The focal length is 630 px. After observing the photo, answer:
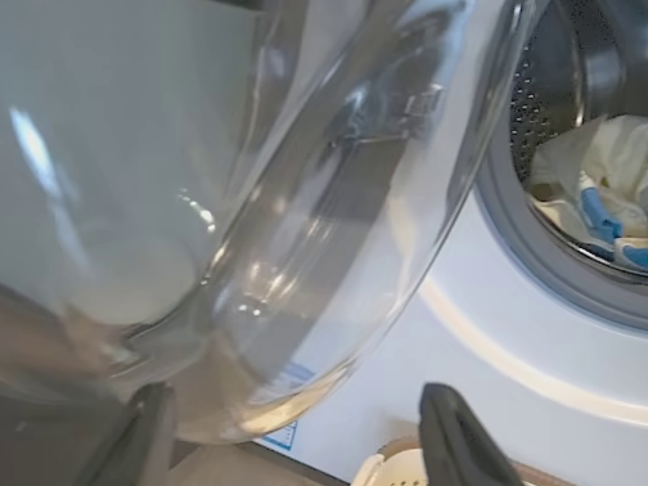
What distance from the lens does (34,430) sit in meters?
0.241

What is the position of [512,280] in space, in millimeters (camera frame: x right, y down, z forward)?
(151, 32, 514)

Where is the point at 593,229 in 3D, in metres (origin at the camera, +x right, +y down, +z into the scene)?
(0.227, -0.010, 0.543)

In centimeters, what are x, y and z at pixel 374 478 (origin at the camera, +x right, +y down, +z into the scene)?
(4.5, 21.0, 54.2)

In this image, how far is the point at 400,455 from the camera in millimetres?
560

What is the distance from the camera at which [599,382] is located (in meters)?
0.521

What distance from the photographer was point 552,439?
543mm

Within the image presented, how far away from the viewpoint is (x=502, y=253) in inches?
19.98

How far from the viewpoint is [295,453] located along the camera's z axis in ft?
2.227

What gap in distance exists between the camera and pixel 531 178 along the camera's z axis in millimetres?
584

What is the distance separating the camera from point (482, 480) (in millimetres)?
75

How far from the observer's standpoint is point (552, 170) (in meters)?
0.589
